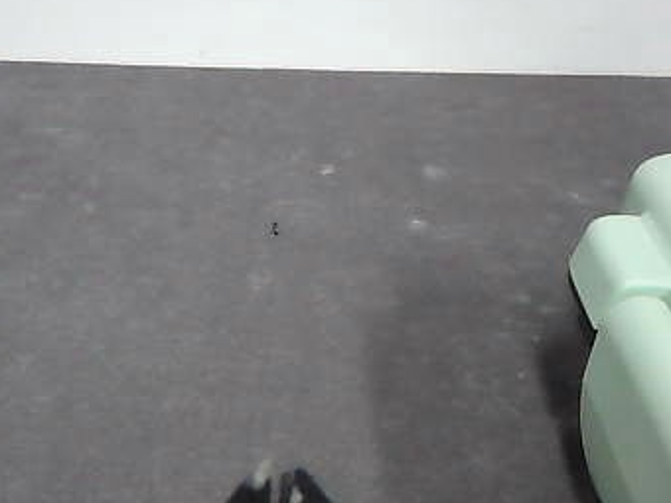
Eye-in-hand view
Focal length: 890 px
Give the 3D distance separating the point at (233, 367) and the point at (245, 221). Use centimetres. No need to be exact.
roughly 13 cm
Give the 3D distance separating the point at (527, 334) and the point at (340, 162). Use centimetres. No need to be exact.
roughly 20 cm
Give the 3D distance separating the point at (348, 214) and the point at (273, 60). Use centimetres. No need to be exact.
roughly 26 cm
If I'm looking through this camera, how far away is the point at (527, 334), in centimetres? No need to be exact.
roughly 40 cm
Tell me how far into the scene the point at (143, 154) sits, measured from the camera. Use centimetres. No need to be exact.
roughly 55 cm
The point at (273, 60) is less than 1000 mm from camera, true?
yes
